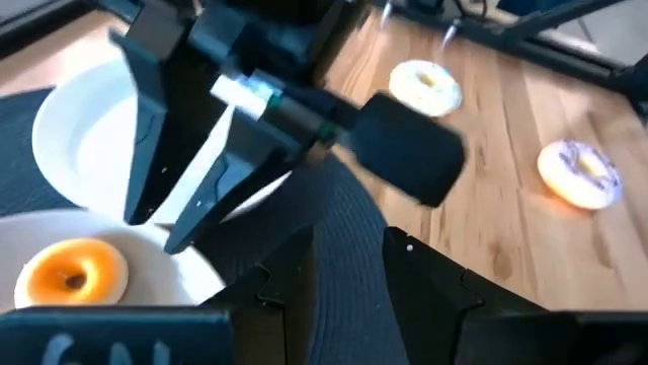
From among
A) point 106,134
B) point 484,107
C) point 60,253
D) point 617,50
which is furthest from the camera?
point 617,50

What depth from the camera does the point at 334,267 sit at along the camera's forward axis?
23.8cm

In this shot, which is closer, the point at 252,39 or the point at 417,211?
the point at 252,39

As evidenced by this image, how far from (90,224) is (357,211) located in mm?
184

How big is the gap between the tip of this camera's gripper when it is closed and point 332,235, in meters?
0.146

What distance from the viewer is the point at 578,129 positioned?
0.435 m

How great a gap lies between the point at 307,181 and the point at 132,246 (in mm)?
137

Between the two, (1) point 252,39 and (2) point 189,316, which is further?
(1) point 252,39

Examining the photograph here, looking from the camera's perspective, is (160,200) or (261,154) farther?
(160,200)

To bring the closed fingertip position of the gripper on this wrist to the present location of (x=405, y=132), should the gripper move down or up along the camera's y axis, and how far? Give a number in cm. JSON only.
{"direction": "up", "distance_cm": 3.6}

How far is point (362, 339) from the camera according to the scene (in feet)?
0.696

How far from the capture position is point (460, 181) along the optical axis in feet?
1.062

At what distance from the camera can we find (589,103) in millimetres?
487

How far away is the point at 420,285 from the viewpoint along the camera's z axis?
3.02 inches

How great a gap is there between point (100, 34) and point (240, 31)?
1.028 feet

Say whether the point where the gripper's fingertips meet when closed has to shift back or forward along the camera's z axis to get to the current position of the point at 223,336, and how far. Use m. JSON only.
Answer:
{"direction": "back", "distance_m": 0.075}

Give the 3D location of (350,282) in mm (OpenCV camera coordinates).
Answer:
(17, 68, 234)

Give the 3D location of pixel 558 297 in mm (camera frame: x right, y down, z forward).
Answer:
(191, 92, 267)

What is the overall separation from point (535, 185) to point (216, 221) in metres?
0.337

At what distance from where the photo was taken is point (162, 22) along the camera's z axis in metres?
0.124

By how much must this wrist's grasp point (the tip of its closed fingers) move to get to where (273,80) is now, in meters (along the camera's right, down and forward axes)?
(-0.030, -0.059, 0.015)

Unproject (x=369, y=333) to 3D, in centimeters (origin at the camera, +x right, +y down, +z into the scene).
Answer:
(2.8, 9.7, 21.5)

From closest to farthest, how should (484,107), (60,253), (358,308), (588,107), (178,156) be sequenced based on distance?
1. (178,156)
2. (60,253)
3. (358,308)
4. (484,107)
5. (588,107)

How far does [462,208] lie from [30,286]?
31.0 cm

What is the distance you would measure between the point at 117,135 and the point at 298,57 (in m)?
0.213

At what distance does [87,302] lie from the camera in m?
0.169

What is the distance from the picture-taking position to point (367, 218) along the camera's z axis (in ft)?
0.887
